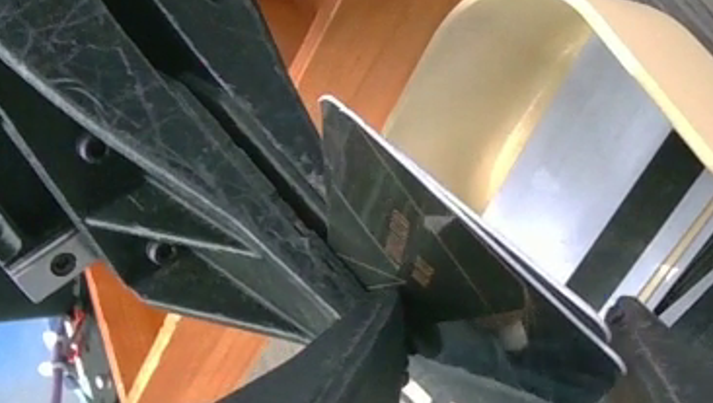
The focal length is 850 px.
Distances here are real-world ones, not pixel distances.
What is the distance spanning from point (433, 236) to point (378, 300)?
1.6 cm

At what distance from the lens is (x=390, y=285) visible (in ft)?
0.485

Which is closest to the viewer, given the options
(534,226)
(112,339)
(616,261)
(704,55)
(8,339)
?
(704,55)

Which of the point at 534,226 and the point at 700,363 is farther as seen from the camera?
the point at 534,226

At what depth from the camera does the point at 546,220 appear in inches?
8.59

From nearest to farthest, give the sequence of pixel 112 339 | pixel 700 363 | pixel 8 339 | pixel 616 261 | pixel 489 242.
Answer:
pixel 700 363
pixel 489 242
pixel 616 261
pixel 112 339
pixel 8 339

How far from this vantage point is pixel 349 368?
10.7 centimetres

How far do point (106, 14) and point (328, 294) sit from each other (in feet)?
0.210

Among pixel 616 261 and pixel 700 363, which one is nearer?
pixel 700 363

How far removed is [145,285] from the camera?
201 millimetres

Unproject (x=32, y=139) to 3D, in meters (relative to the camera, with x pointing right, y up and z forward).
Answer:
(-0.062, 0.012, 0.181)

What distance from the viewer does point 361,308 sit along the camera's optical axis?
136 millimetres

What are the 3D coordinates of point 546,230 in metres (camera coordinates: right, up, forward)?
(0.050, -0.008, 0.218)

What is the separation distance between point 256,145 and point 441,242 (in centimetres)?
5.1

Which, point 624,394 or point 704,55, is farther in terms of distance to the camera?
point 704,55

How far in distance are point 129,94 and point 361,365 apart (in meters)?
0.076

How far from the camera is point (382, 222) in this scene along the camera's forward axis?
13.9cm

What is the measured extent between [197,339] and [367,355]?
257mm

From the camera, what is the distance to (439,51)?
0.210 meters

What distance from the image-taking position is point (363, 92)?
0.890 feet

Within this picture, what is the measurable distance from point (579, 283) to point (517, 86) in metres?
0.056

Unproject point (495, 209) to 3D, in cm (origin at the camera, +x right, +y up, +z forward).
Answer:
(4.0, -0.2, 23.5)

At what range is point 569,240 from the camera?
0.211 meters
